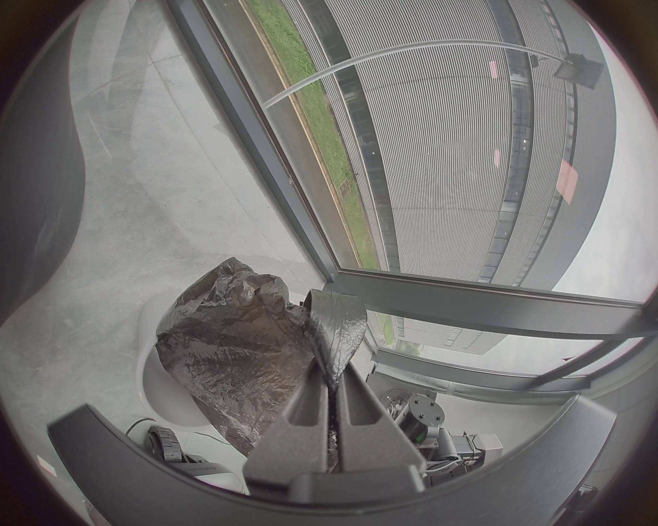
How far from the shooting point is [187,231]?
35.7cm

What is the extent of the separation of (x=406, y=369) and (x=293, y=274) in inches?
72.27

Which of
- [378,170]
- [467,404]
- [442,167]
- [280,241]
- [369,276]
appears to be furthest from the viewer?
[467,404]

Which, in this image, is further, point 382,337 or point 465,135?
point 382,337

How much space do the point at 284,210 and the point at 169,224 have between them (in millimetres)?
372

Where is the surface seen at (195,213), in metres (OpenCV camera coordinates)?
(-0.328, -0.125, 0.367)

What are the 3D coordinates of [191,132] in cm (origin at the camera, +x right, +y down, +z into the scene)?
(-34.2, -32.9, 30.8)

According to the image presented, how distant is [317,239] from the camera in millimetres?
733

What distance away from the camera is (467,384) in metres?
1.477

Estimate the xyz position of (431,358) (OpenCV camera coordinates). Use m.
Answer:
(1.050, 0.965, 1.544)

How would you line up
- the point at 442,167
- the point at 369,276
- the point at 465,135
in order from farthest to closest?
the point at 369,276, the point at 442,167, the point at 465,135

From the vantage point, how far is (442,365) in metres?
1.568

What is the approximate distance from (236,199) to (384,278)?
0.666 meters

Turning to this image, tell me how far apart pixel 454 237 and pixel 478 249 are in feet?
0.327

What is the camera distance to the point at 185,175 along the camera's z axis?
0.326 metres

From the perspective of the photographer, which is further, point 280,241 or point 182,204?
point 280,241

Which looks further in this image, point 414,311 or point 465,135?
point 414,311

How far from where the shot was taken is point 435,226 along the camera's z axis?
1.686 ft

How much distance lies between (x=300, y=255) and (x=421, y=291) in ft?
1.714

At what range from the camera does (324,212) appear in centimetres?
67.1

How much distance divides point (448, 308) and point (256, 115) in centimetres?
92.9

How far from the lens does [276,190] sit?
54.8cm

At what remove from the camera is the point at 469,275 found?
59.0 cm
